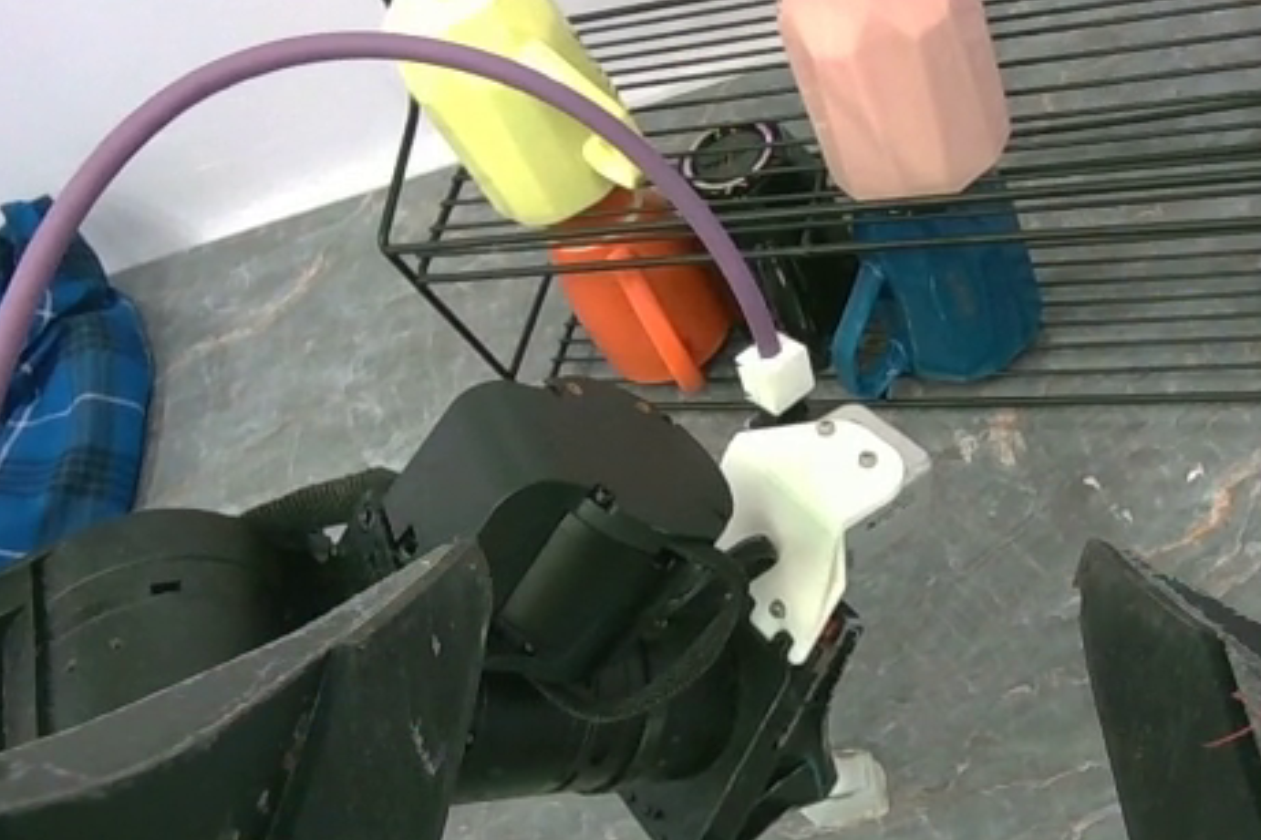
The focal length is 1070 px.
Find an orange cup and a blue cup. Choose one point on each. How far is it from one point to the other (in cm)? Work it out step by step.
Orange cup: at (641, 296), depth ~ 55.0 cm
Blue cup: at (942, 310), depth ~ 51.1 cm
Gap across the image ~ 15.0 cm
Depth gap = 55.0 - 51.1 = 3.9 cm
Total distance = sqrt(gap across the image**2 + depth gap**2) = sqrt(15.0**2 + 3.9**2) = 15.5 cm
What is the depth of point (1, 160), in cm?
84.0
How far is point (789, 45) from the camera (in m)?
0.416
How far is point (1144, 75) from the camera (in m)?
0.641
